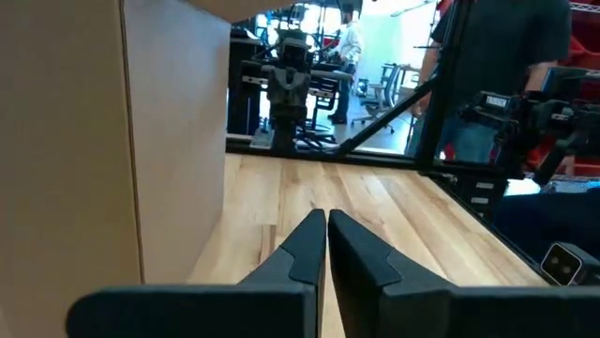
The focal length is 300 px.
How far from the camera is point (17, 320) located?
0.22 metres

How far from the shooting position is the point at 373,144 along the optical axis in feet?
2.75

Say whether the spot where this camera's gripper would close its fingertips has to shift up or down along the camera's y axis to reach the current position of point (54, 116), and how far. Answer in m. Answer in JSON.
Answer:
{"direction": "up", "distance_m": 0.049}

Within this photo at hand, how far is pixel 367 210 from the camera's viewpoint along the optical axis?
0.52 metres

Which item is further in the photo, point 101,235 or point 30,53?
point 101,235

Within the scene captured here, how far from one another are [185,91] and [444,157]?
81.3 centimetres

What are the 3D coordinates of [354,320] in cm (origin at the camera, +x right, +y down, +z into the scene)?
(1.3, 3.6, 7.4)

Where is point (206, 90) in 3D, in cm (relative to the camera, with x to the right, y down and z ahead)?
(-9.4, -8.1, 29.6)

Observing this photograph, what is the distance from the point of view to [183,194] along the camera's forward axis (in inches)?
10.59

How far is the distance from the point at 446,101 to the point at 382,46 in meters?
2.61

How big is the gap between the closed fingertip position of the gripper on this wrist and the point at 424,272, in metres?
0.05

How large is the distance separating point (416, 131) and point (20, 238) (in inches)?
31.95

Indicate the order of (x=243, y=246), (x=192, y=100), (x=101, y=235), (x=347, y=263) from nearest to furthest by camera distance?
1. (x=347, y=263)
2. (x=101, y=235)
3. (x=192, y=100)
4. (x=243, y=246)

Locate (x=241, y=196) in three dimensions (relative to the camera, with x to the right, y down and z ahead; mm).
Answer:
(-103, 40, 513)

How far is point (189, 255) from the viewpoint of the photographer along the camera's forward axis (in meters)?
0.31

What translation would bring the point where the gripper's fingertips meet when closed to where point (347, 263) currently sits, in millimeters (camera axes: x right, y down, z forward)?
(1, 4, -32)

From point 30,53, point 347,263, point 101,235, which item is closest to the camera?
point 347,263

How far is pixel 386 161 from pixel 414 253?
1.240 ft

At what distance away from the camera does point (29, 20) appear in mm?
144

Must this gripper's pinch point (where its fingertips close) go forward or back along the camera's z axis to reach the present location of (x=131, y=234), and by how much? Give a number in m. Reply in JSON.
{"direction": "forward", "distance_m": 0.083}

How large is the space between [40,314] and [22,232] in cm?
7.1

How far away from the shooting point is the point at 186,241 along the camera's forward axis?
292 mm

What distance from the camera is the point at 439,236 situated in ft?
1.54

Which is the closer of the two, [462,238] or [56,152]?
[56,152]

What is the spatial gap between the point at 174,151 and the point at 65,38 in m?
0.10

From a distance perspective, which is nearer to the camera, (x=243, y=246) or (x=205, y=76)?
(x=205, y=76)

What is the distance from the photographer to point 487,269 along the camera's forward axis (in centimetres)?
40.2
